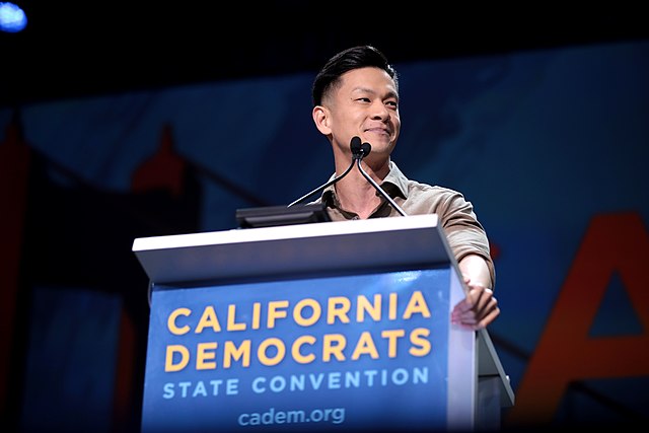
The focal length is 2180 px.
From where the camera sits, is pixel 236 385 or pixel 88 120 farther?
pixel 88 120

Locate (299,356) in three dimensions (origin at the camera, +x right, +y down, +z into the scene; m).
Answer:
(-0.04, 0.22, 3.37)

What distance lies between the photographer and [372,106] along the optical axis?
529 cm

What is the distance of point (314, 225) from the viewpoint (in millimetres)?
3418

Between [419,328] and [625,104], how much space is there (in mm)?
4622

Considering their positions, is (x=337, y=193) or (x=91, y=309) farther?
(x=91, y=309)

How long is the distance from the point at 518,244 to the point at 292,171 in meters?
1.16

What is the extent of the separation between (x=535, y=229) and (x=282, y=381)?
4.40m

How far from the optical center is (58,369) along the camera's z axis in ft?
28.1

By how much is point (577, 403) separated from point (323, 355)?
4.00m

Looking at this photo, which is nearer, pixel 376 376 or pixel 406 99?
pixel 376 376

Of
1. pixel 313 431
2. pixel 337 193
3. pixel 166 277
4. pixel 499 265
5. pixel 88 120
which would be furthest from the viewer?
pixel 88 120

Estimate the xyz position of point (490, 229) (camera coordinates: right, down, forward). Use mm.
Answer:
(592, 47, 7793)

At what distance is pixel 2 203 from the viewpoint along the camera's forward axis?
9016 millimetres

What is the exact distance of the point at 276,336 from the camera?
342 centimetres

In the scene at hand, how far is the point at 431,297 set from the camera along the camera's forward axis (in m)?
3.31

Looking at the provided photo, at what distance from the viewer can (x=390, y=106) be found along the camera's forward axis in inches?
209

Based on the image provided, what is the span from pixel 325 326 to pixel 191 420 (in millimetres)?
254

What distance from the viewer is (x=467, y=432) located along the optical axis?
222 cm

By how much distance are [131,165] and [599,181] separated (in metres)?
2.18

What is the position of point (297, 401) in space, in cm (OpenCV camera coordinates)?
(-4, 28, 331)

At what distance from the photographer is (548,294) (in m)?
7.55

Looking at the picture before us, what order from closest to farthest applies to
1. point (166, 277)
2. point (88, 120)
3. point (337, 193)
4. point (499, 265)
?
1. point (166, 277)
2. point (337, 193)
3. point (499, 265)
4. point (88, 120)
